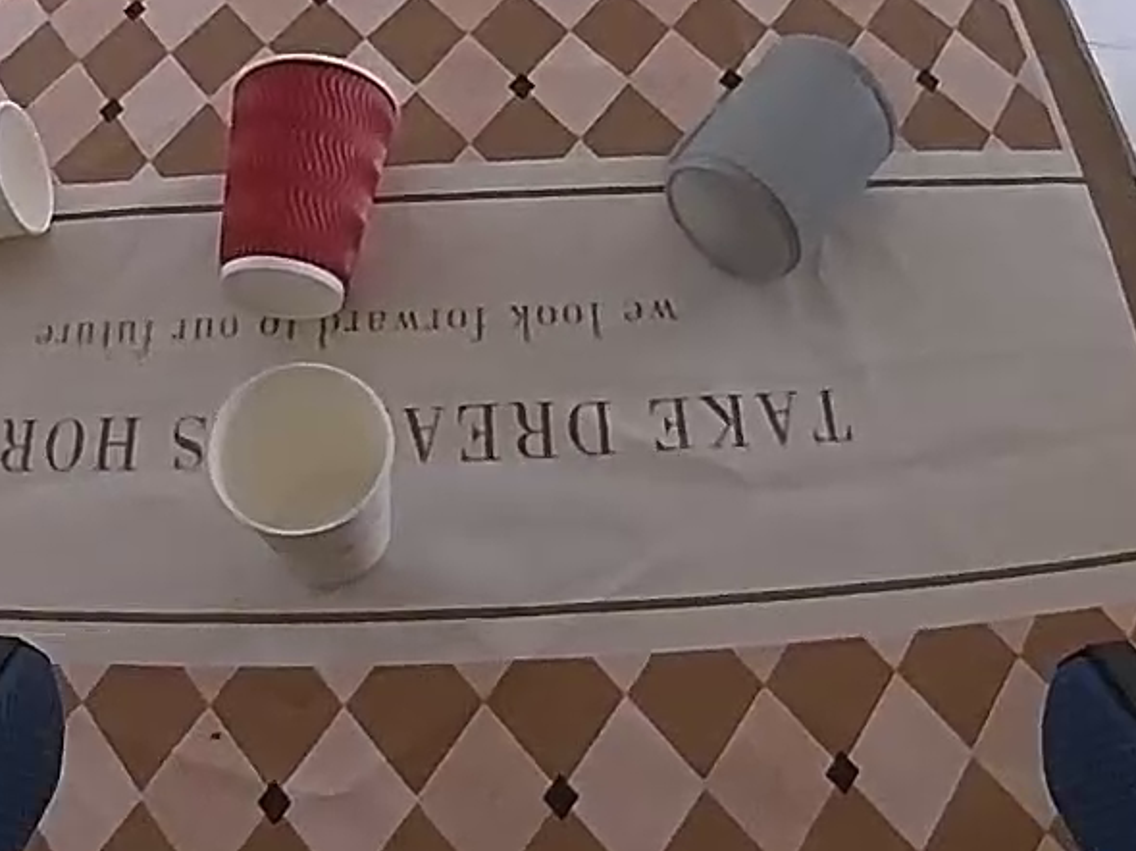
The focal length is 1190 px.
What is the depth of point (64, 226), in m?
0.62
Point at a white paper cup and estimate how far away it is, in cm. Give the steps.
Position in the image: (295, 447)
Opposite edges: (210, 476), (389, 476)
Span in the image = 389 - 210 = 179 px
Actual span ≈ 7.2 cm
Distance from the camera = focal length · actual span / span in the image = 1190 · 7.2 / 179 = 47.9 cm
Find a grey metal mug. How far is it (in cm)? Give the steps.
Position in the image: (776, 160)
Opposite edges: (701, 250), (861, 62)
Span in the image = √((861 - 701)² + (250 - 62)²) = 247 px
Actual span ≈ 12.5 cm
Distance from the camera = focal length · actual span / span in the image = 1190 · 12.5 / 247 = 60.2 cm
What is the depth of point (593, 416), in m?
0.56
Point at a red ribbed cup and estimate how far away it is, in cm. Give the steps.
Position in the image: (307, 126)
Opposite edges: (268, 312), (325, 58)
Span in the image = √((325 - 268)² + (312 - 58)²) = 260 px
Actual span ≈ 12.6 cm
Distance from the camera = focal length · actual span / span in the image = 1190 · 12.6 / 260 = 57.7 cm
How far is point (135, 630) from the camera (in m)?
0.50
